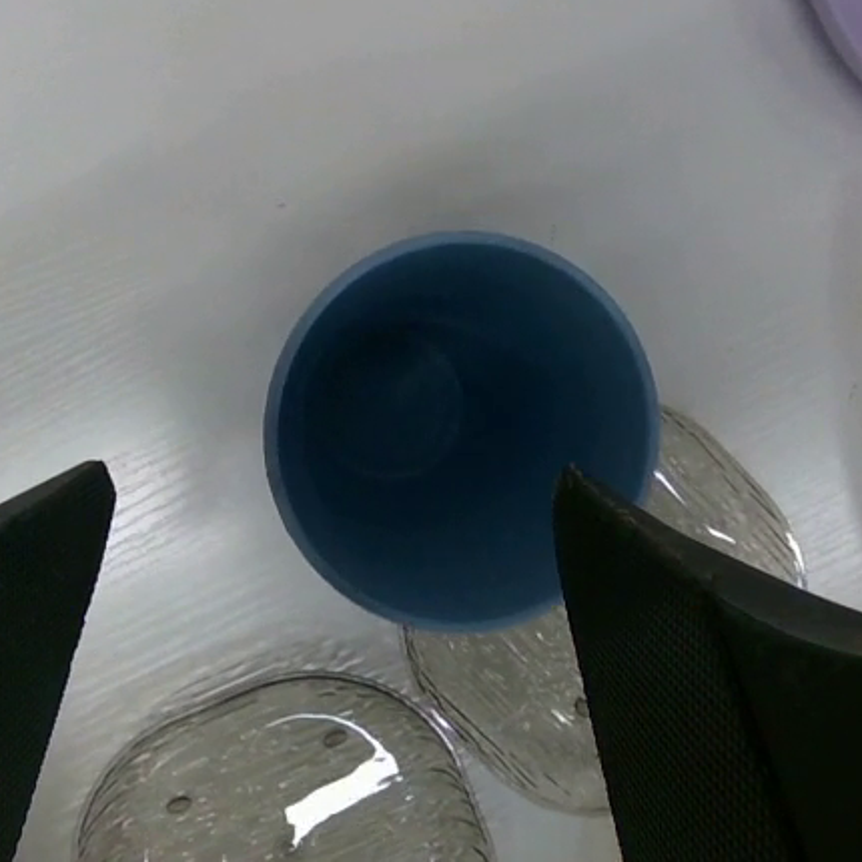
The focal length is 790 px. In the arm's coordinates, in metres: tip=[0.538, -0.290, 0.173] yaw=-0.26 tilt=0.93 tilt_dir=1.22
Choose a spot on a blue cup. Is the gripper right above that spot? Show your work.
Blue cup: pixel (464, 365)
Spot straight below the gripper: (314, 464)
Error right in the image ≈ 0.060 m
Error up in the image ≈ 0.031 m
Image right, in the arm's axes = (cos(yaw), sin(yaw)) = (cos(-0.26), sin(-0.26)) = (0.966, -0.257)
Image up, in the arm's axes = (-sin(yaw), cos(yaw)) = (0.257, 0.966)
Move = error right × image right + error up × image up = 0.060 × (0.966, -0.257) + 0.031 × (0.257, 0.966) = (0.066, 0.015) m
Goal = tip + move = (0.538, -0.290) + (0.066, 0.015) = (0.604, -0.275) m
Distance to move = √(0.066² + 0.015²) = 0.068 m
Lined up (within 0.02 m)? 0.068 ≥ 0.02, so no
